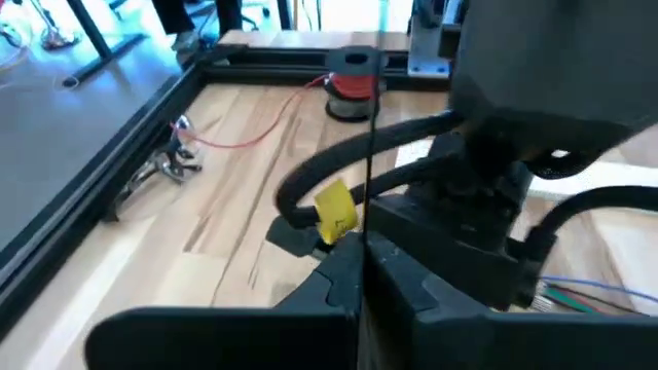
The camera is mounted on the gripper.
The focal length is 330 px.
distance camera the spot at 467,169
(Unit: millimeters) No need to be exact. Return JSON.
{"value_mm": 144}
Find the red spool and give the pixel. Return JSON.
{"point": [353, 83]}
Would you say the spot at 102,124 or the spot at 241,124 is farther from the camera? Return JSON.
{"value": "spot at 102,124"}
